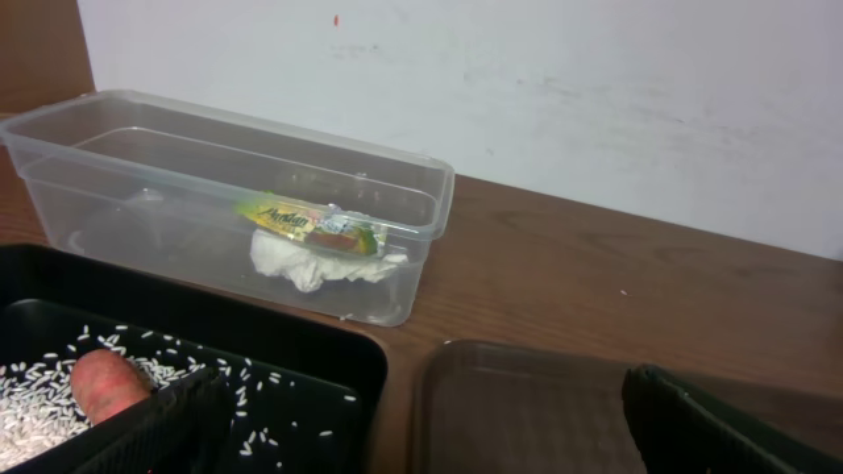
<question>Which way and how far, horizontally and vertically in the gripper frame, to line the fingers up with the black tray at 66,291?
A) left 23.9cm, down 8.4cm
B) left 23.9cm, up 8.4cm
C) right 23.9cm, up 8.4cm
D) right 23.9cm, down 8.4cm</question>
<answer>A</answer>
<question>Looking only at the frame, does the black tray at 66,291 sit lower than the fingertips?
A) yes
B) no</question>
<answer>B</answer>
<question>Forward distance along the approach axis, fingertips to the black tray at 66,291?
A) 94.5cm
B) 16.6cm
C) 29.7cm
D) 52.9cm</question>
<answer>B</answer>
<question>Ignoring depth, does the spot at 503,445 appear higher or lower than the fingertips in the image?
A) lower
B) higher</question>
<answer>A</answer>
